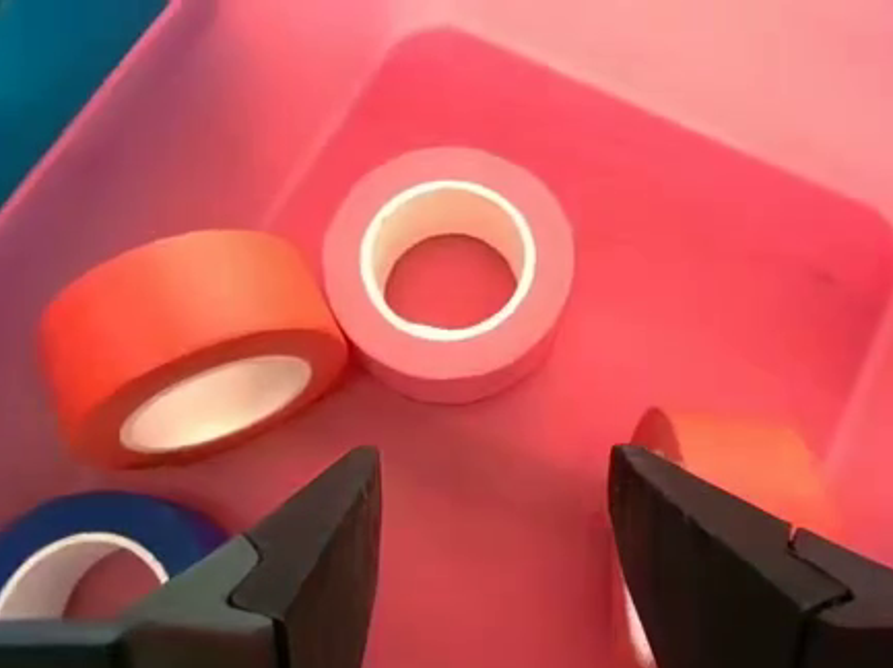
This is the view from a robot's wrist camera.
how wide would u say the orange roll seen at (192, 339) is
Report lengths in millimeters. 58 mm.
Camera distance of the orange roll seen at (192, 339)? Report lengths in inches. 5.0 in.
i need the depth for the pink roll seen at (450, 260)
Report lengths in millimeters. 190 mm.
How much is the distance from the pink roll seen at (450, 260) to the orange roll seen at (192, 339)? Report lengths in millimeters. 84 mm.
